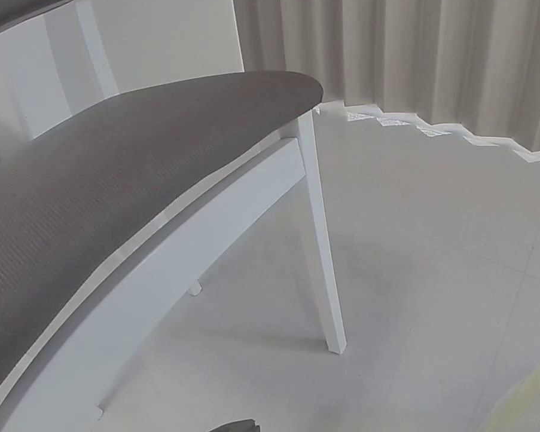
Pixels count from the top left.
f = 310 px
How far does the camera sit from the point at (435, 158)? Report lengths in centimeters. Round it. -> I'd say 102 cm.
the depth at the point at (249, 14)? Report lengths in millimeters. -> About 1737 mm from the camera.
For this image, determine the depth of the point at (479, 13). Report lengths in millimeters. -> 886 mm from the camera.
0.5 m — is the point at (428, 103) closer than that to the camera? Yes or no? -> no
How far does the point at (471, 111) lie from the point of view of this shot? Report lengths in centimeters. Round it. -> Estimated at 108 cm.
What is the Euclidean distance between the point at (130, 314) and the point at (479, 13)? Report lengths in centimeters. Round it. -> Straight line: 135 cm.
